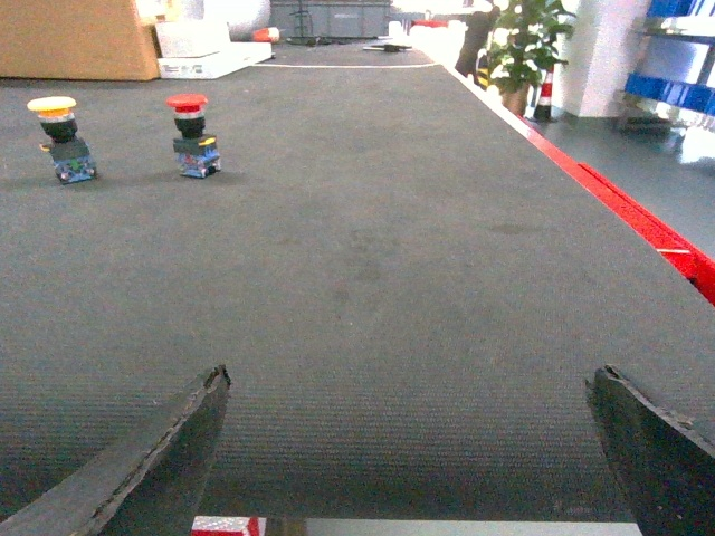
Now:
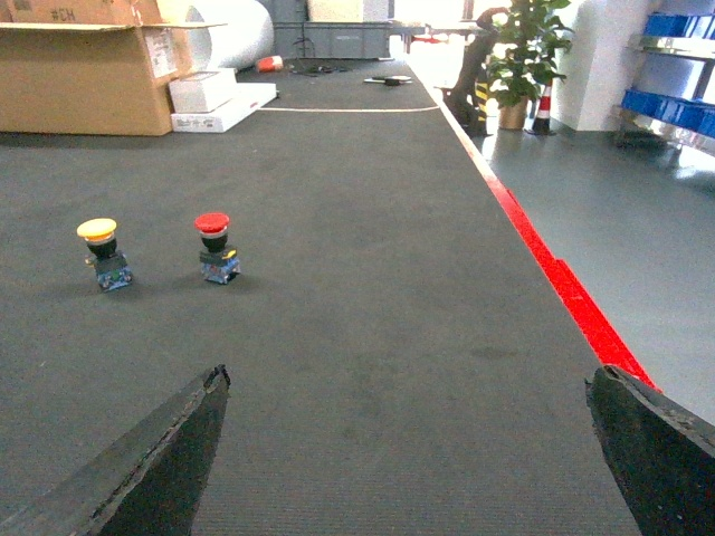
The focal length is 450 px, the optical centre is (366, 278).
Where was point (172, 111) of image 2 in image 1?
[159, 55]
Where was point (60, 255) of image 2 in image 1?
[18, 157]
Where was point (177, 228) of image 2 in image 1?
[154, 141]
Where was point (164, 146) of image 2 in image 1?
[149, 88]
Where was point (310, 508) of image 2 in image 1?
[289, 361]
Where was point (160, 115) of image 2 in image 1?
[145, 57]
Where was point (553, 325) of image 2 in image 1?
[581, 210]
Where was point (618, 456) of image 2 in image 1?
on the gripper
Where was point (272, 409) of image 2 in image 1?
[247, 273]
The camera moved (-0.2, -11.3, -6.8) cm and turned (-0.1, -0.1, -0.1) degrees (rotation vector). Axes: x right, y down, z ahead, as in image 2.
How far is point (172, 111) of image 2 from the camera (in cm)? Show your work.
In image 1: (159, 55)
Lens distortion: small
Without the rotation = (159, 55) rotated by (0.1, 0.1, 0.1) degrees = (160, 54)
Disparity in y = 54 - 111 = -57 px
Pixels from centre = 54 - 278 = -224 px
Depth = (focal length * move down - pixels from centre * move ahead) / disparity = (450 * (-11.3) - (-224) * (-6.8)) / (-57) = (-5085 - 1523.2) / (-57) = -6608.2 / (-57) = 115.9 cm
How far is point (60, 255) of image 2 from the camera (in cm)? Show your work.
In image 1: (18, 157)
Lens distortion: small
Without the rotation = (18, 157) rotated by (0.1, 0.1, 0.1) degrees = (19, 156)
Disparity in y = 156 - 255 = -99 px
Pixels from centre = 156 - 278 = -122 px
Depth = (focal length * move down - pixels from centre * move ahead) / disparity = (450 * (-11.3) - (-122) * (-6.8)) / (-99) = (-5085 - 829.6) / (-99) = -5914.6 / (-99) = 59.7 cm
